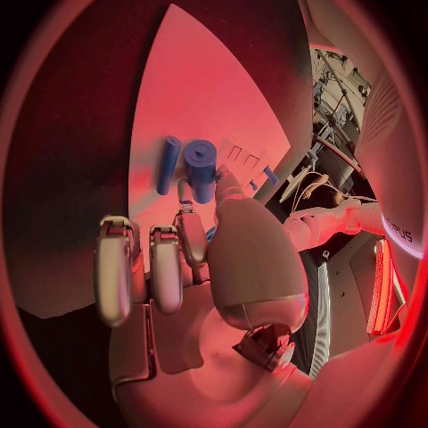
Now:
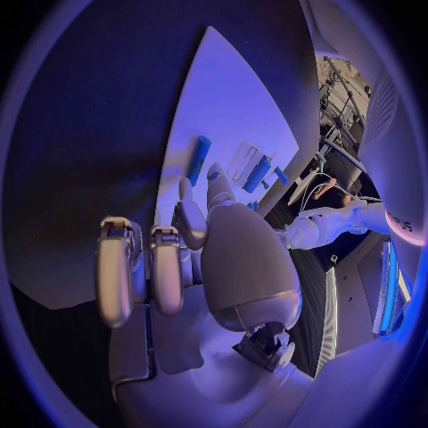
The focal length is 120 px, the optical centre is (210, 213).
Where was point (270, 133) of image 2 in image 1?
[258, 130]
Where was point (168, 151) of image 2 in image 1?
[131, 156]
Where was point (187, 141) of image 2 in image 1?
[154, 143]
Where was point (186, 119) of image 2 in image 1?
[150, 116]
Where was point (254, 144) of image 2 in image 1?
[238, 142]
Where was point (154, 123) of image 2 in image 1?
[112, 126]
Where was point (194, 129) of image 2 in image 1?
[161, 128]
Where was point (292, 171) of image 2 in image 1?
[282, 170]
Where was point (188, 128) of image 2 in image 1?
[153, 128]
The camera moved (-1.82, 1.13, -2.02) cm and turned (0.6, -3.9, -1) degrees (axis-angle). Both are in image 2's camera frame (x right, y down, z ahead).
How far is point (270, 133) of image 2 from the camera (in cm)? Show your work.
Same point in image 1: (258, 130)
Lens distortion: too large to triangulate
Depth ≈ 18.1 cm
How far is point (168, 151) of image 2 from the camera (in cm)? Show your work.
Same point in image 1: (131, 156)
Lens distortion: too large to triangulate
Depth ≈ 11.1 cm
